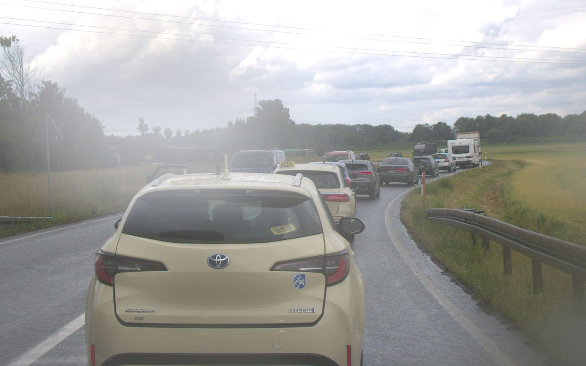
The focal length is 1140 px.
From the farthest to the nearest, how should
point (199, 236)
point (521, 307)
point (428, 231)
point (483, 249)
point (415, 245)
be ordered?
point (428, 231) → point (415, 245) → point (483, 249) → point (521, 307) → point (199, 236)

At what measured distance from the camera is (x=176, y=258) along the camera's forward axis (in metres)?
6.45

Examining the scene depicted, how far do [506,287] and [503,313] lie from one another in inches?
67.8

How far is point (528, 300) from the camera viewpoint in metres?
11.6

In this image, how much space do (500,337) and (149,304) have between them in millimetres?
4750

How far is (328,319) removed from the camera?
6.43 meters

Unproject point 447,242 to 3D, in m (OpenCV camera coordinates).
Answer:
(2.68, 1.02, 19.89)

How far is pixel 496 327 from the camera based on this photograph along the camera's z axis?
11.2 metres

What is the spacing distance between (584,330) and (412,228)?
53.3 ft

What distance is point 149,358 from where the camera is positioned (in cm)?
636

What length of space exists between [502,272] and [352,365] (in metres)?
8.39

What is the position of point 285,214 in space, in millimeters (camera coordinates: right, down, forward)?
(-45, 196, 7092)

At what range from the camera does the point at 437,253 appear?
62.8ft

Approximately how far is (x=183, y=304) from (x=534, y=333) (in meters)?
4.63

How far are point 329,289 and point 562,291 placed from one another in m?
6.75

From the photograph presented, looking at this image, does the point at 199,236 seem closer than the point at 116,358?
No

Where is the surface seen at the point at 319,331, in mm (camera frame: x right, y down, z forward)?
(148, 829, 6406)

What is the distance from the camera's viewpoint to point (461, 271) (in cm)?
1570

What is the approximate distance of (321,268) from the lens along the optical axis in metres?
6.50

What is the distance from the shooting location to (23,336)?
10144 mm

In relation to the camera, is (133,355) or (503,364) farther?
(503,364)

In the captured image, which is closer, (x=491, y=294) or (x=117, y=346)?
(x=117, y=346)

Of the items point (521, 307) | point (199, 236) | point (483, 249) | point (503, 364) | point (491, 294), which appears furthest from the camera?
point (483, 249)
